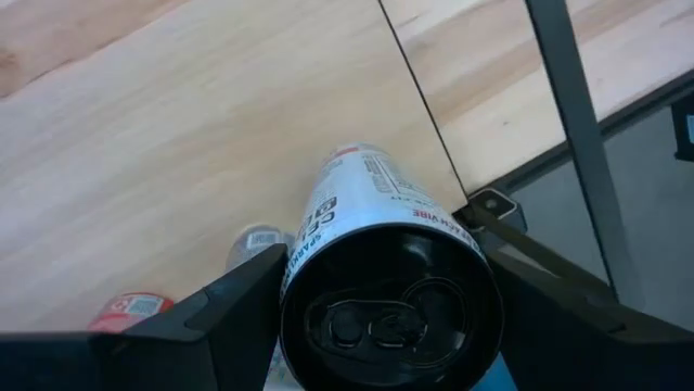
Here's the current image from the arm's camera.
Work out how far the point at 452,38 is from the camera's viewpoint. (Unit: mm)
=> approx. 268 mm
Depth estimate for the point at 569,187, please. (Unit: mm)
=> approx. 325 mm
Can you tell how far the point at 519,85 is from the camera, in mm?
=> approx. 288 mm
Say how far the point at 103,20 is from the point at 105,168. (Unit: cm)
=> approx. 10.0 cm
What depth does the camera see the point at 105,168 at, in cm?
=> approx. 21.0 cm
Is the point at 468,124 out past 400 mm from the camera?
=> no
